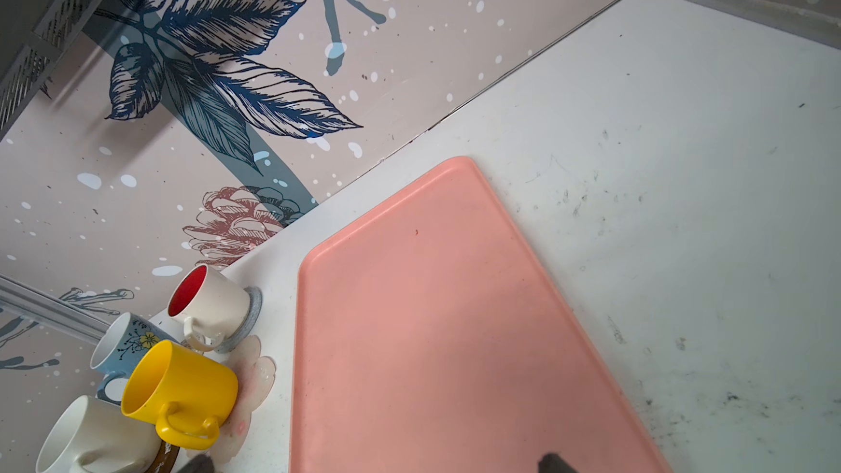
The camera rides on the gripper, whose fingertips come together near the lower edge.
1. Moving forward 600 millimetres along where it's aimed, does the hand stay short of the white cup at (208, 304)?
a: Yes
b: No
b
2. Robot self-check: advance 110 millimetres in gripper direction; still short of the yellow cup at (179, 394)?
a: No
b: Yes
b
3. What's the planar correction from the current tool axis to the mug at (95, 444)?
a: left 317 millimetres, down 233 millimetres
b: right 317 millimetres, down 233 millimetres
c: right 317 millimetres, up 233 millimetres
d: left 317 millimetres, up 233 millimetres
a
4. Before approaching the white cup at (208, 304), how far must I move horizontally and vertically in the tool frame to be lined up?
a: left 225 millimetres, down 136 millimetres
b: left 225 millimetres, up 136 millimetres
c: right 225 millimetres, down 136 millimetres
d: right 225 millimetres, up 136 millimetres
a
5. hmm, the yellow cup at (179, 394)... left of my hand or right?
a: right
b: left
b
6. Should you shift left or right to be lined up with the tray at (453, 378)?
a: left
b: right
b
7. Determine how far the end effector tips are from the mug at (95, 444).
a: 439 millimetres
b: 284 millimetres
a
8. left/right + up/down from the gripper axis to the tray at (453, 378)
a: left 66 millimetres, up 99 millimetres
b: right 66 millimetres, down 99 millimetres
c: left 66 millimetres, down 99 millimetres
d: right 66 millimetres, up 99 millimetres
b
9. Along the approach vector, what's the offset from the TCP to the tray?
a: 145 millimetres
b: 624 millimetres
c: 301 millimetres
a
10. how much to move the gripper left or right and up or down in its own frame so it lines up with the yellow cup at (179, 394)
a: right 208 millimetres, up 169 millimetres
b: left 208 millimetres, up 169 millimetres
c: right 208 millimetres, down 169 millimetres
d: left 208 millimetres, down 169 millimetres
d
